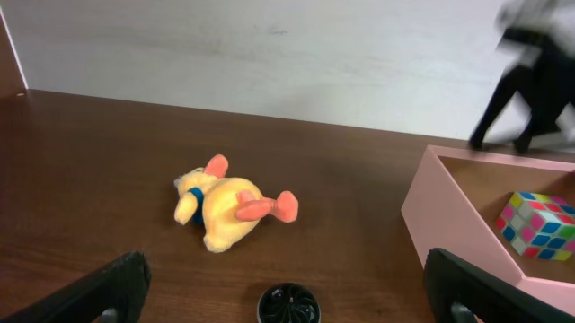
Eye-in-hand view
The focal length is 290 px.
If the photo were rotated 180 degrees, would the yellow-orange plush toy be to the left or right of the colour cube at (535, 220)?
right
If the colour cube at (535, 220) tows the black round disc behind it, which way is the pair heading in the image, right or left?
right
